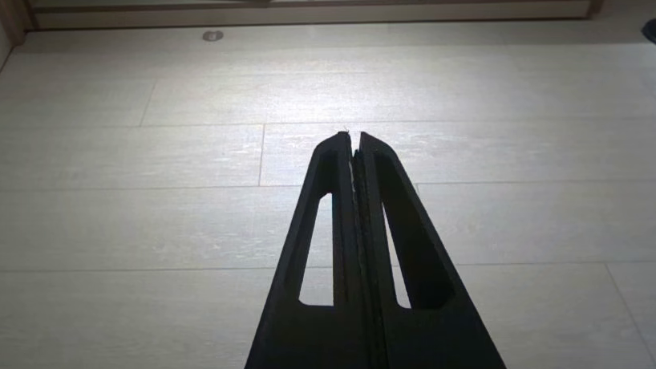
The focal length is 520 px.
Measured from the camera, the spot at (228, 182) sits behind the spot at (159, 289) by 0.17 m.
Measured from the camera, the spot at (459, 22) sits behind the spot at (143, 117) by 0.30 m.
The spot at (16, 107) has a depth from the camera of 1.22 m.
The camera is separated from the spot at (316, 73) by 1.32 m.
A straight line from the spot at (143, 117) to the spot at (159, 289) would be 0.48 m long.
